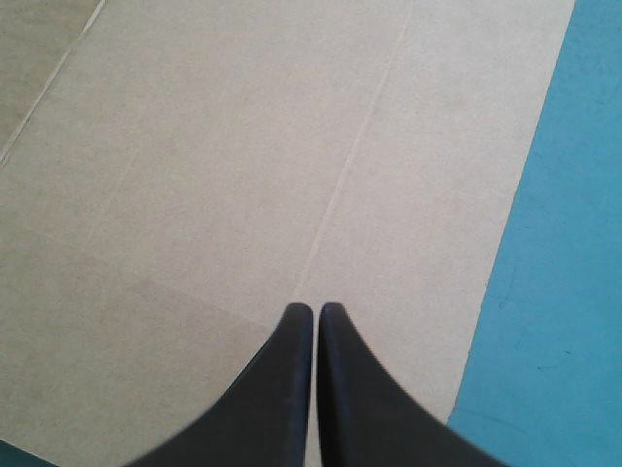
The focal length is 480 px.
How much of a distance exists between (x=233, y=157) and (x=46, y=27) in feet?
0.48

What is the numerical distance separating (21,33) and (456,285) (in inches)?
12.06

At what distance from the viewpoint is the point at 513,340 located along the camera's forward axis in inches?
10.58

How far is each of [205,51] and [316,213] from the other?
0.415 ft

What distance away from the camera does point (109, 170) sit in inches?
11.14

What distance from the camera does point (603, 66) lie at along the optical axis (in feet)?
1.03

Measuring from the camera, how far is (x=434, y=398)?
0.26 metres

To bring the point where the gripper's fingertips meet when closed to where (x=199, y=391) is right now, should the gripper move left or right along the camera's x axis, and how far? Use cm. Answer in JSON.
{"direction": "left", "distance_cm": 5.9}

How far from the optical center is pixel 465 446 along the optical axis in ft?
0.21

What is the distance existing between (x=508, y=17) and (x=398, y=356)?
0.759 ft

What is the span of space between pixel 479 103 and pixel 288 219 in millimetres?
143

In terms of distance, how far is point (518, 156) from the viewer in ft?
0.97

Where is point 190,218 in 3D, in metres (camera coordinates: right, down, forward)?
(-0.069, 0.004, 0.278)

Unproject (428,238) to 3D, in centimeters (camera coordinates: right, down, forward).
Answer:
(6.9, 1.6, 28.1)

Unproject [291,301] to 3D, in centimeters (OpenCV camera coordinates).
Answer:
(-1.0, 5.0, 26.8)

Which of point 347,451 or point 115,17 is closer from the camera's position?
point 347,451

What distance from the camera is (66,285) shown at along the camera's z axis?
0.869ft

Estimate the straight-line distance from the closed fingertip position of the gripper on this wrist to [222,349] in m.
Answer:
0.15

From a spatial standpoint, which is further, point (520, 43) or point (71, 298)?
point (520, 43)

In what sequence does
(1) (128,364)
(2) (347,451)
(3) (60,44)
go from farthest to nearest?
(3) (60,44)
(1) (128,364)
(2) (347,451)

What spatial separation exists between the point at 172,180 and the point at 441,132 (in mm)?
166

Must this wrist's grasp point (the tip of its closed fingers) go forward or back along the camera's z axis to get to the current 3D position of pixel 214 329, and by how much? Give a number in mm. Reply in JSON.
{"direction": "forward", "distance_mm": 140}

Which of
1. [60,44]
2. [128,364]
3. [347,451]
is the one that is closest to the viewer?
[347,451]

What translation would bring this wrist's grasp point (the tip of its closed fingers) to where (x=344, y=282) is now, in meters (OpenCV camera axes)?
(0.018, 0.008, 0.150)

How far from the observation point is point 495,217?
0.29 m

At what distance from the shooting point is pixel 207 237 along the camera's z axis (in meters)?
0.28

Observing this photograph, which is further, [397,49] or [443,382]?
[397,49]
